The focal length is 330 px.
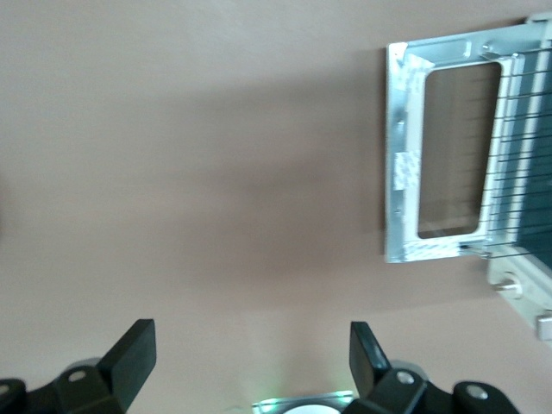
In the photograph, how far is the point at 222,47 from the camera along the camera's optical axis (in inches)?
15.17

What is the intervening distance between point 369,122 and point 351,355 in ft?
1.157

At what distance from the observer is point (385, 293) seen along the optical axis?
0.550 meters

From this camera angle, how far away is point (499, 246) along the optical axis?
17.91 inches

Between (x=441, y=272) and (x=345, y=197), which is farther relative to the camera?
(x=441, y=272)

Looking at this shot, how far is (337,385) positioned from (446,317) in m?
0.245

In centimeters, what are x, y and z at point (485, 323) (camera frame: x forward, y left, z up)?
(58.9, -36.7, -20.8)

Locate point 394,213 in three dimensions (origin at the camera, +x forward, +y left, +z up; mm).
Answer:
(447, -154, -8)

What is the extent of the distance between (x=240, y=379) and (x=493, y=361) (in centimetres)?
48.6

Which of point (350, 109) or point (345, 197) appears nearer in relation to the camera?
point (350, 109)

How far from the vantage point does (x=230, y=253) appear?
1.655 ft

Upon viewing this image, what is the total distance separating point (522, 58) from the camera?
361mm

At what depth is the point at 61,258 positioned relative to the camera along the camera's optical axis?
0.496 m

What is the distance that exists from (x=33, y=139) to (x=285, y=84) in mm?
329

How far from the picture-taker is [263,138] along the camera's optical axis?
433 mm

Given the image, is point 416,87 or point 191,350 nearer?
point 416,87

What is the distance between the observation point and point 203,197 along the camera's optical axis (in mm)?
464

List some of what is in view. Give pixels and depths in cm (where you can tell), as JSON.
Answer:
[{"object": "wire rack", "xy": [525, 156]}, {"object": "knob", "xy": [509, 285], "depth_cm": 43.6}, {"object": "oven door", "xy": [400, 172], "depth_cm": 42.1}]
